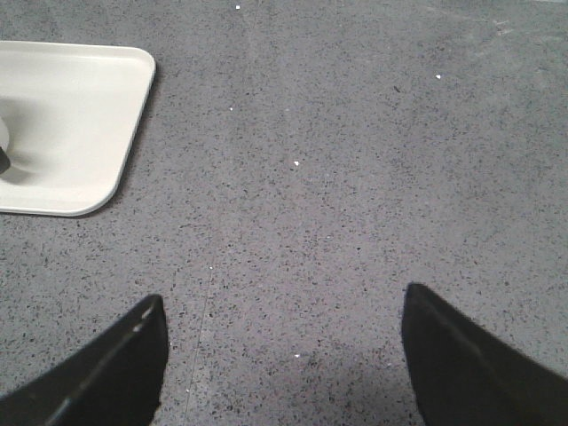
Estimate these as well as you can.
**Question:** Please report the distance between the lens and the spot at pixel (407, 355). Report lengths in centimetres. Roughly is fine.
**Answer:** About 11 cm.

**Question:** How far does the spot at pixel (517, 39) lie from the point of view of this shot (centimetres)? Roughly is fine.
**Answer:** About 53 cm.

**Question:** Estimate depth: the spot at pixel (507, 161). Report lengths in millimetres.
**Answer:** About 422 mm.

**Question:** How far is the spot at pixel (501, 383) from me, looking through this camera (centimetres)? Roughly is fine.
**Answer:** About 7 cm.

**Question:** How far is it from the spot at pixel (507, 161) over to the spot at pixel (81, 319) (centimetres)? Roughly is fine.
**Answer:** About 40 cm.

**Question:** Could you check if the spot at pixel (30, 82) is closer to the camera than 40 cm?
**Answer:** No.

